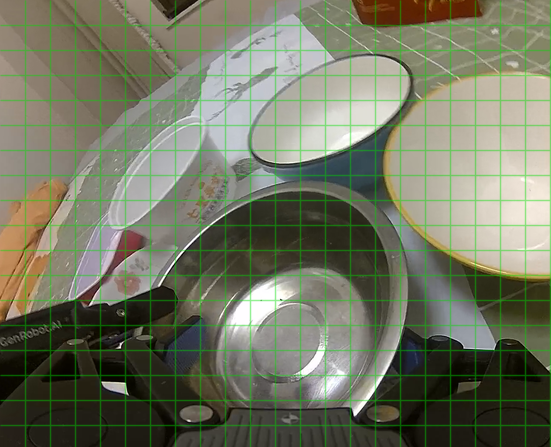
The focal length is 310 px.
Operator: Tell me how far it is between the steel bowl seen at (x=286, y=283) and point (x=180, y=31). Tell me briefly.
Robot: Best guess: 221.8 cm.
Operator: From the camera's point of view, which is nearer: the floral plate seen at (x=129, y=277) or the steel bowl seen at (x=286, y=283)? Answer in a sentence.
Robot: The steel bowl is the nearer one.
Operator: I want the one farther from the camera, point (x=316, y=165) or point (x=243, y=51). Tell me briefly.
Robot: point (x=243, y=51)
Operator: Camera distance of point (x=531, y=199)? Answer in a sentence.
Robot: The depth is 14.9 cm.
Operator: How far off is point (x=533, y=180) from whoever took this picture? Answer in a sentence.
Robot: It's roughly 15.0 cm from the lens.
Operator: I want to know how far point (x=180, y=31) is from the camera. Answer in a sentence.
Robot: I'd say 181.3 cm.
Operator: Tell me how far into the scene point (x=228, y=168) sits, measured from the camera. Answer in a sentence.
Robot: I'd say 32.4 cm.
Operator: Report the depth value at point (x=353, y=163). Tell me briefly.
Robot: Estimated at 19.0 cm.
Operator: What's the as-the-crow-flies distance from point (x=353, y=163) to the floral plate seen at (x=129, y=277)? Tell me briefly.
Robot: Close to 26.5 cm.
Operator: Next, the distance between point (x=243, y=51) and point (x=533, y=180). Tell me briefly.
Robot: Straight line: 78.0 cm.
